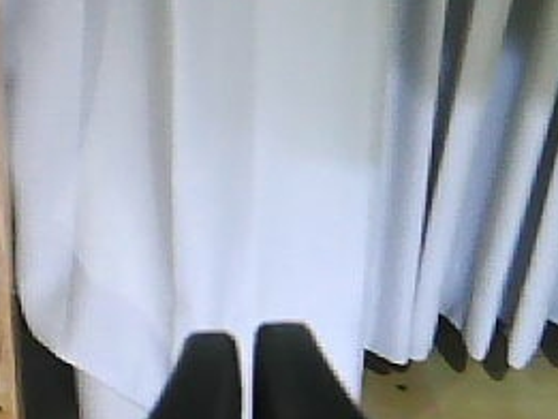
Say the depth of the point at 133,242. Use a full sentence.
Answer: The distance between the lens and the point at 133,242 is 45.2 inches.
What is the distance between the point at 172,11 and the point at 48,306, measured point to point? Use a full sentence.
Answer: Taking depth into account, the point at 172,11 and the point at 48,306 are 14.3 inches apart.
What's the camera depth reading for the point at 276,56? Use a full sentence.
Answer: Measured from the camera, the point at 276,56 is 43.2 inches away.
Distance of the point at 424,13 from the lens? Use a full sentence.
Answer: Relative to the camera, the point at 424,13 sits at a depth of 46.9 inches.
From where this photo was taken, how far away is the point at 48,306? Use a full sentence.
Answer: The point at 48,306 lies at roughly 45.5 inches from the camera.
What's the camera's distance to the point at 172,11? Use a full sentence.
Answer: The camera sees the point at 172,11 at a depth of 39.8 inches.
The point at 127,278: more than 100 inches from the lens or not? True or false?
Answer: False
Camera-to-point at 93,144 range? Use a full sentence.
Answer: Looking through the camera, the point at 93,144 is about 44.2 inches away.
